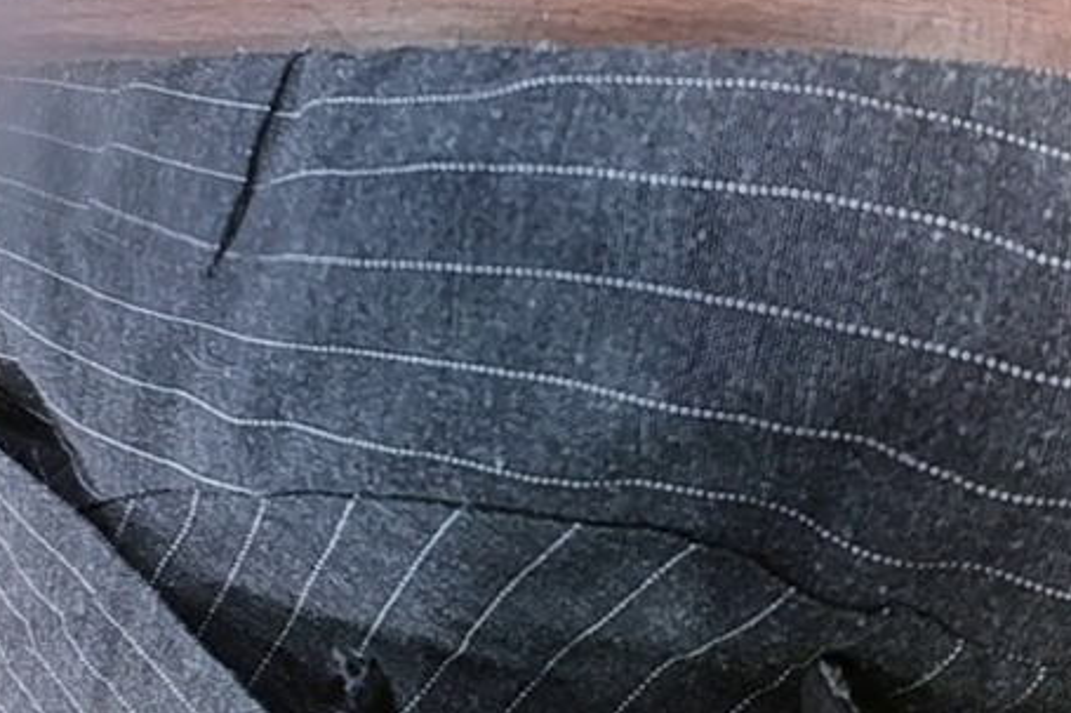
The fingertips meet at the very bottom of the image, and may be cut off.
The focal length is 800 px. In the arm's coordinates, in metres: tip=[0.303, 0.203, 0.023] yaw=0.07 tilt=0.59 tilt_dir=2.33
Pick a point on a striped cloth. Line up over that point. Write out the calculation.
Striped cloth: at (589, 389)
Where the gripper would land: (597, 706)
Offset right in the picture ≈ 0.005 m
Offset up in the picture ≈ 0.043 m
Picture right, in the arm's axes = (cos(yaw), sin(yaw)) = (cos(0.07), sin(0.07)) = (0.998, 0.070)
Picture up, in the arm's axes = (-sin(yaw), cos(yaw)) = (-0.070, 0.998)
Move = offset right × picture right + offset up × picture up = 0.005 × (0.998, 0.070) + 0.043 × (-0.070, 0.998) = (0.002, 0.043) m
Target = tip + move = (0.303, 0.203) + (0.002, 0.043) = (0.305, 0.246) m
Distance to move = √(0.002² + 0.043²) = 0.043 m
Lined up already (within 0.02 m)? 0.043 ≥ 0.02, so no
